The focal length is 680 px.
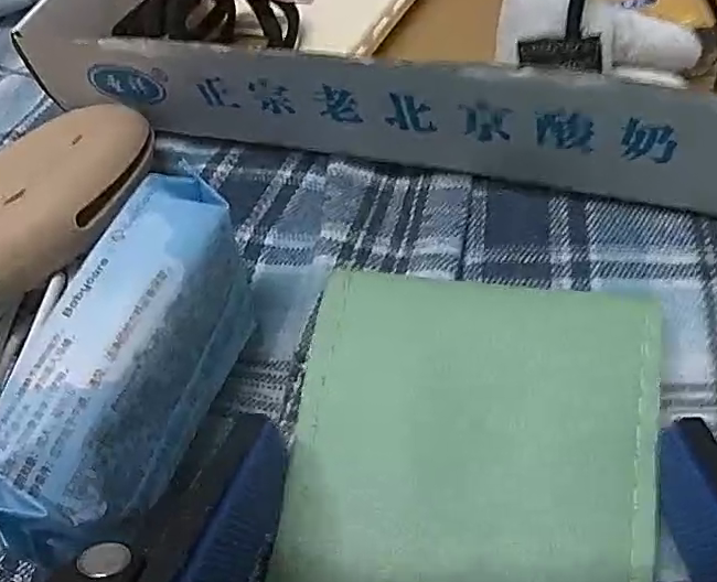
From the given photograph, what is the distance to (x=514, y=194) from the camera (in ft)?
0.536

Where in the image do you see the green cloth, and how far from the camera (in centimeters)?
(468, 507), 11.3 centimeters

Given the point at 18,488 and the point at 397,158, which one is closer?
the point at 18,488

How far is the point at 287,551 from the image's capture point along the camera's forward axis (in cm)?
11.5

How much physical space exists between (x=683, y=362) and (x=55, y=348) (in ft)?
0.403

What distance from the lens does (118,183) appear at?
0.161 m

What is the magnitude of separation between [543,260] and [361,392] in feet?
0.179

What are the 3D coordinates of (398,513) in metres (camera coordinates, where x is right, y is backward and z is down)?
(0.006, -0.115, 0.039)

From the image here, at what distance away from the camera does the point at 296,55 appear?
14.9cm

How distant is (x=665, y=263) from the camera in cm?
14.3

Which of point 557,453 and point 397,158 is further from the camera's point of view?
point 397,158

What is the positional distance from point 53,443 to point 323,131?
104mm

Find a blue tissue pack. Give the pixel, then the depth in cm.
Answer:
(115, 364), 11.3 cm

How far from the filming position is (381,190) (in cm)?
17.0

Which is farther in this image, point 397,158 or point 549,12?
point 397,158

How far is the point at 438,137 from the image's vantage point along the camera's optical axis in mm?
158

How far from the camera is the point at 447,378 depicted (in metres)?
0.126

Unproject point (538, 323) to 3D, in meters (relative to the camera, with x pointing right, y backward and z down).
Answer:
(0.035, -0.128, 0.007)

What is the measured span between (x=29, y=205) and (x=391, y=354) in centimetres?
10.1
